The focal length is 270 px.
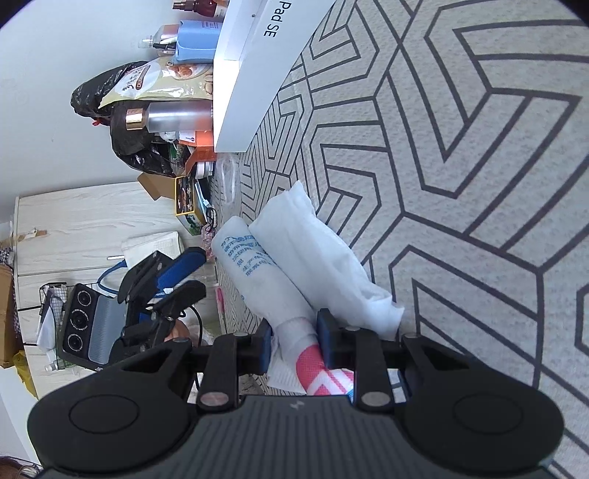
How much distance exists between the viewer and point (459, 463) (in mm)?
32

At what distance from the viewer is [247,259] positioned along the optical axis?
0.16 m

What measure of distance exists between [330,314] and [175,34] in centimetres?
53.2

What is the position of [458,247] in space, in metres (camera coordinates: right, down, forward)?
(0.059, -0.002, 0.090)

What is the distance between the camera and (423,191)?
0.10 meters

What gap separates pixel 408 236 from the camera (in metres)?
0.11

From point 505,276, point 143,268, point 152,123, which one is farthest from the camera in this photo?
point 152,123

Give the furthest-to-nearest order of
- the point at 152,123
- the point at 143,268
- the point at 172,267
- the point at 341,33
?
the point at 152,123
the point at 143,268
the point at 172,267
the point at 341,33

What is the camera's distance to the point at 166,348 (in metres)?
0.08

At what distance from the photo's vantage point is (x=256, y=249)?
169 millimetres

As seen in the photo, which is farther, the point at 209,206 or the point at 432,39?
the point at 209,206

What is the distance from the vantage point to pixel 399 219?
118 mm

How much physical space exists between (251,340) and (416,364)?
2.50 inches

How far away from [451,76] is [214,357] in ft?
0.42

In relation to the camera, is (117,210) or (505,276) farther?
(117,210)

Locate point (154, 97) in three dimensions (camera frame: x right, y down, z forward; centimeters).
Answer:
(-23.1, -25.3, 35.3)

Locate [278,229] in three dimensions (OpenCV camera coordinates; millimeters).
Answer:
(-11, -14, 161)

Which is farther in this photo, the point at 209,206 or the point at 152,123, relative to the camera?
the point at 209,206

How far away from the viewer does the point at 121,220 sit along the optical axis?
105.5cm

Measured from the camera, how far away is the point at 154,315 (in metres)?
0.19

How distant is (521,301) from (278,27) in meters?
0.21

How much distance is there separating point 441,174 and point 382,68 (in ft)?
0.21

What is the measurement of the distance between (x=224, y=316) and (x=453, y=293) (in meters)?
0.69
